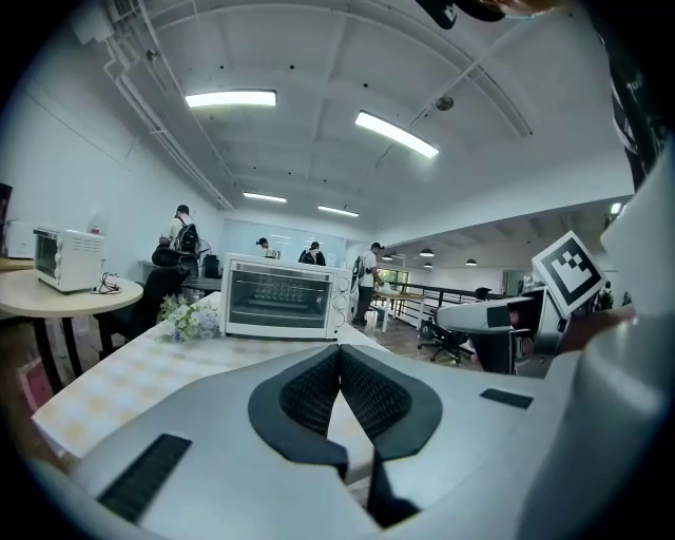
the surface at (292,248) → the surface at (457,185) length - 5.4 meters.
the surface at (232,203) depth from viewpoint - 5.1 meters.
camera depth of the surface at (292,248) - 5.7 meters.
range to the surface at (367,294) - 3.6 meters.
d(the surface at (232,203), the surface at (361,170)) - 4.7 meters.
estimated depth of the surface at (372,222) - 6.5 meters.
the surface at (457,185) distance from lens - 3.1 meters.
